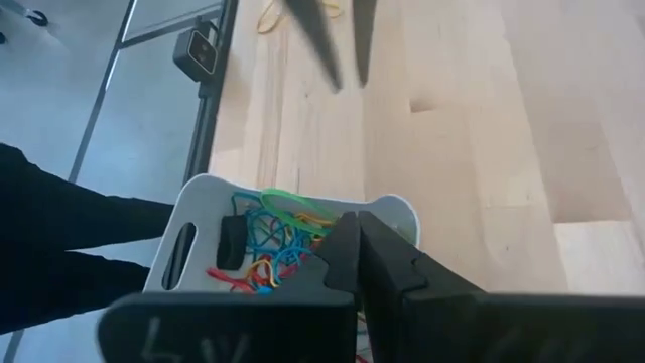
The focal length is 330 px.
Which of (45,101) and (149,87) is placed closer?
(149,87)

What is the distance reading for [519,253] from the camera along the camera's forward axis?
0.241m

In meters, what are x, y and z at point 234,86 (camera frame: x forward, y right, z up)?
(0.422, -0.110, 0.121)

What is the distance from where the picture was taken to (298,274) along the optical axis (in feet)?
0.213

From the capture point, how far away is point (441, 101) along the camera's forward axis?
1.015 ft

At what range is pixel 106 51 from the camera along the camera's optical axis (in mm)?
2111

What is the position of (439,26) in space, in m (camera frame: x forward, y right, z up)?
(0.342, 0.126, 0.161)

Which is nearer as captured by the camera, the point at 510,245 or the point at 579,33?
the point at 510,245

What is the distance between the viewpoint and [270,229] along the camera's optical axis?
1.025ft

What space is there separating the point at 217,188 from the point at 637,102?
13.45 inches

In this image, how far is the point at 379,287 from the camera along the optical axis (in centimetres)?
7.6

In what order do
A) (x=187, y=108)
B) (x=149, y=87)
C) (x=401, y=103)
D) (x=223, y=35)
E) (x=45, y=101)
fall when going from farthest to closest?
(x=45, y=101)
(x=149, y=87)
(x=187, y=108)
(x=223, y=35)
(x=401, y=103)

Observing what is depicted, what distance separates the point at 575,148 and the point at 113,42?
2.584 metres

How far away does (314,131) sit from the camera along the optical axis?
1.143 ft

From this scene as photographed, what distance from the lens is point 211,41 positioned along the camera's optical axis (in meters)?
0.465

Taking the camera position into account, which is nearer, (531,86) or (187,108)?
(531,86)

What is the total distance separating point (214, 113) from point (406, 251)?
38.9 centimetres

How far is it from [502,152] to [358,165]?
4.87 inches

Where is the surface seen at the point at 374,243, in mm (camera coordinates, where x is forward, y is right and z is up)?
(81, 13, -16)

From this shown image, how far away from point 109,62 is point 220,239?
2286 millimetres

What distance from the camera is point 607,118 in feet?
0.833

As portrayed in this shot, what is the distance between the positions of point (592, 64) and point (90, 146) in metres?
2.145

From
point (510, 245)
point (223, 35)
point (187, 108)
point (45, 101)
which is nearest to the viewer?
point (510, 245)
